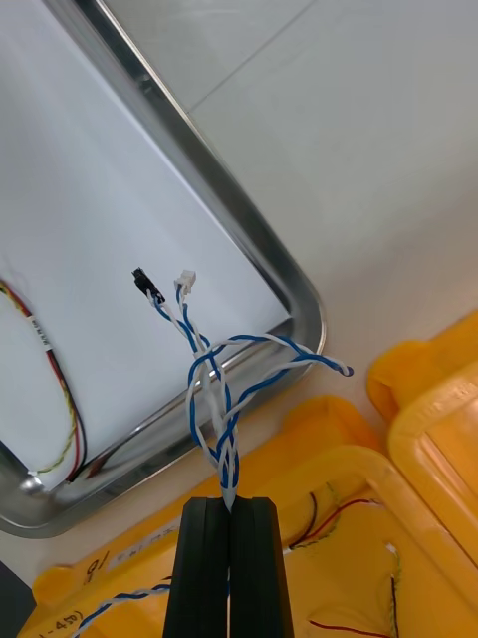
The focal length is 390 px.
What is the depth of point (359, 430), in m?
0.23
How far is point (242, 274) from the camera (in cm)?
22.4
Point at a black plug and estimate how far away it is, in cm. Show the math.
Position in the image: (141, 280)
Opposite edges: (134, 271), (160, 303)
Size in the image = √((160 - 134)² + (303 - 271)²) = 41 px
Actual size ≈ 2.3 cm
Distance from the camera = focal length × actual size / size in the image = 390 × 2.3 / 41 = 21.9 cm
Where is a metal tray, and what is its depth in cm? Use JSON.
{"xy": [25, 505], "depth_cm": 26.0}
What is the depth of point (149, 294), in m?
0.23
